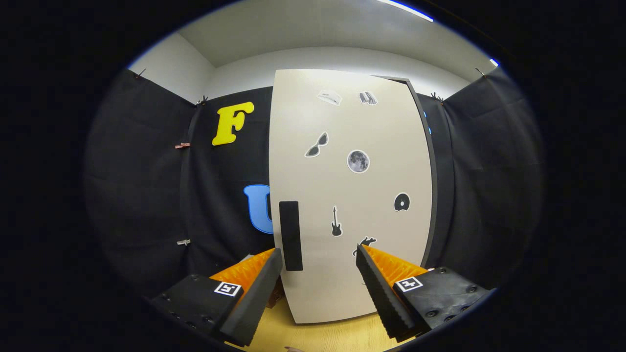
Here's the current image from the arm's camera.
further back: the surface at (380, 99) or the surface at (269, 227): The surface at (269, 227).
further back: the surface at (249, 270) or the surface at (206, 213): The surface at (206, 213).
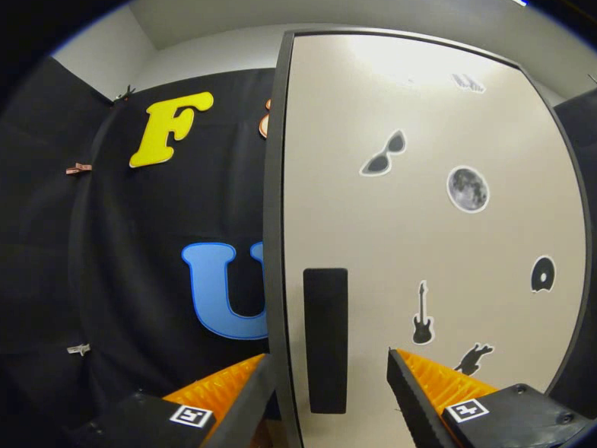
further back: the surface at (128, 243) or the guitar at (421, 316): The surface at (128, 243).
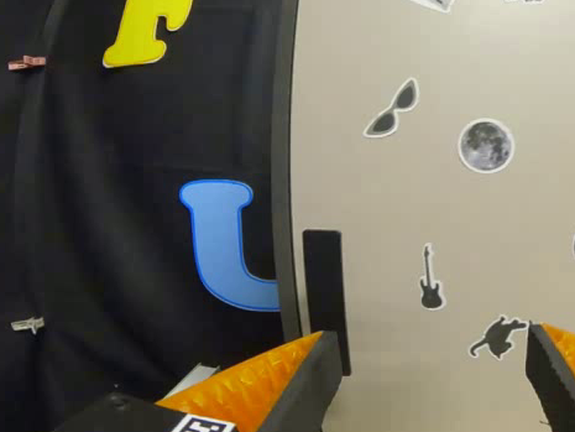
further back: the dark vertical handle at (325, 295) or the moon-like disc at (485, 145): The dark vertical handle.
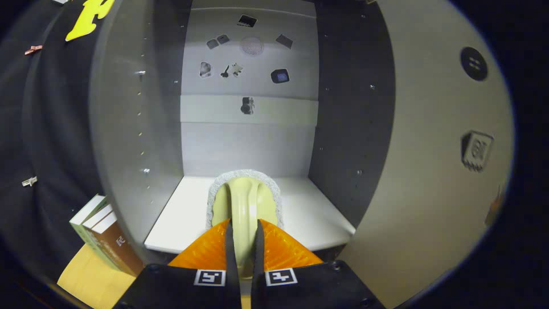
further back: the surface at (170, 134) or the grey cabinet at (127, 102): The surface at (170, 134).
